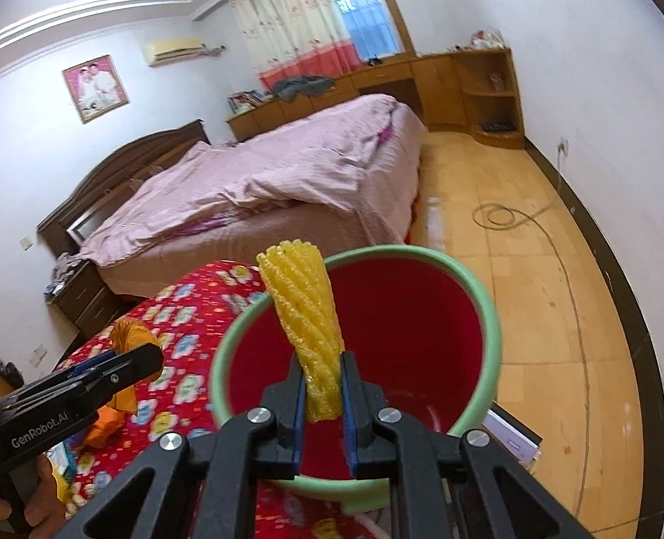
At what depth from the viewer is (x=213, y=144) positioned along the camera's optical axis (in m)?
3.014

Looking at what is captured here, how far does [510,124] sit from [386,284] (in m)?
2.398

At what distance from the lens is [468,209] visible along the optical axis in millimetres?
1361

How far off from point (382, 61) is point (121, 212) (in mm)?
2896

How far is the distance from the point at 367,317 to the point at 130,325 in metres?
0.263

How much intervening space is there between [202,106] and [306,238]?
3.118 m

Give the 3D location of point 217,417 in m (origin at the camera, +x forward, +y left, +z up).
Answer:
(0.195, 0.090, -0.116)

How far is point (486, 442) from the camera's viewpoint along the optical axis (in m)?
0.059

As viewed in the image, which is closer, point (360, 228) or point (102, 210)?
point (360, 228)

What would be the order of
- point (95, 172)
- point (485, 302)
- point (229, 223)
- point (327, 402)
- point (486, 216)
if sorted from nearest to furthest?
1. point (327, 402)
2. point (485, 302)
3. point (229, 223)
4. point (486, 216)
5. point (95, 172)

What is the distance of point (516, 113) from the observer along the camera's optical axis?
5.379 ft

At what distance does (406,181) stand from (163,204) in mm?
1423

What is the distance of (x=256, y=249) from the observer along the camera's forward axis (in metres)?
0.903

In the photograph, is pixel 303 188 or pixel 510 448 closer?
pixel 510 448

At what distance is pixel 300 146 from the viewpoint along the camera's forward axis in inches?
47.84

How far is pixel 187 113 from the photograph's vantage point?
2.648 m

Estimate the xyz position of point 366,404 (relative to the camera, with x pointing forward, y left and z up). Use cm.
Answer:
(8.0, -1.1, -4.0)

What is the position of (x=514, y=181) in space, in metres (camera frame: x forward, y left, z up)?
(1.451, -1.102, 0.550)

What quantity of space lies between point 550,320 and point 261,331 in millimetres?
902

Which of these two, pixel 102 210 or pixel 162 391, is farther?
pixel 102 210

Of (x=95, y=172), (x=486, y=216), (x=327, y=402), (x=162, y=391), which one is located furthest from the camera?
(x=95, y=172)

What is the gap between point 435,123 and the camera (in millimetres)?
2488

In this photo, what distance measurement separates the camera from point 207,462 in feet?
0.192
